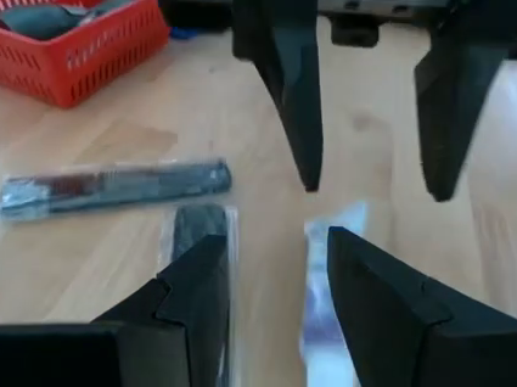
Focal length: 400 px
Scanning the photo from its right edge to its left, does the centre come before or after the dark tube at (116, 186)?
=> before
Which way, left or right in the camera's view, would the silver tube at (319, 292) move if kicked on the side turned away from the dark tube at (116, 186)?
=> left
